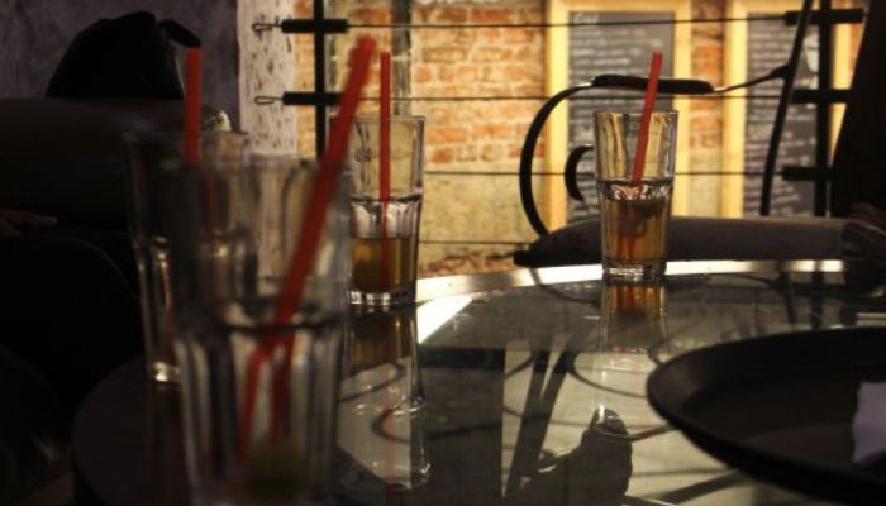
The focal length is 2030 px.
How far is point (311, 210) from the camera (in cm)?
88.3
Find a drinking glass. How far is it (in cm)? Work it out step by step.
Pixel: (155, 228)
Edges: (149, 377), (177, 132)
Size in the image = sqrt((177 - 149)^2 + (377 - 132)^2) = 247 px
Real size: about 14.6 cm
Distance from the camera = focal length * real size / size in the image = 2030 * 14.6 / 247 = 120.0 cm
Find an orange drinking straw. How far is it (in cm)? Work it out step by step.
Pixel: (308, 246)
Edges: (243, 454), (368, 41)
Size in the image = sqrt((368 - 243)^2 + (454 - 41)^2) = 432 px
Real size: about 18.8 cm
Distance from the camera = focal length * real size / size in the image = 2030 * 18.8 / 432 = 88.3 cm
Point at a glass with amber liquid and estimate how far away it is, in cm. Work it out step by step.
Pixel: (386, 213)
Edges: (381, 306), (389, 119)
Size in the image = sqrt((389 - 381)^2 + (306 - 119)^2) = 187 px
Real size: about 13.6 cm
Distance from the camera = focal length * real size / size in the image = 2030 * 13.6 / 187 = 147.6 cm
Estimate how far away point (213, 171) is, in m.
0.886
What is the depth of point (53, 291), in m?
1.694
